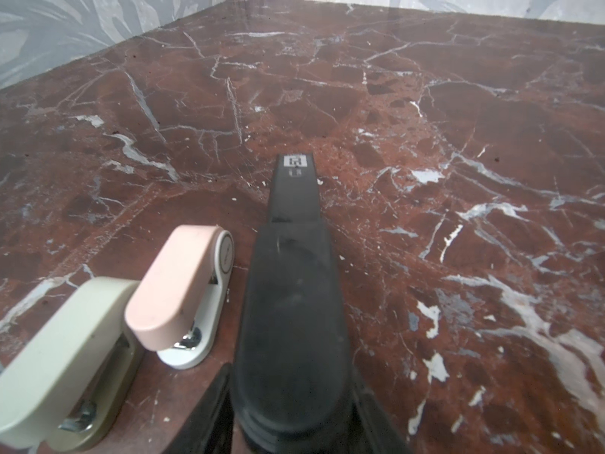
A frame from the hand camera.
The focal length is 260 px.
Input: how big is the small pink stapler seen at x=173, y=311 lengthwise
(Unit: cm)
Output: 6.2 centimetres end to end.
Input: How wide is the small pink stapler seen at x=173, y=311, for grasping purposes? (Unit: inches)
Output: I'd put it at 1.6 inches.
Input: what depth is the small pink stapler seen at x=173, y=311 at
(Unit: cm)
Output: Close to 9.9 centimetres.
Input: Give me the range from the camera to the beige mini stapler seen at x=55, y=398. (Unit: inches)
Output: 3.5 inches.
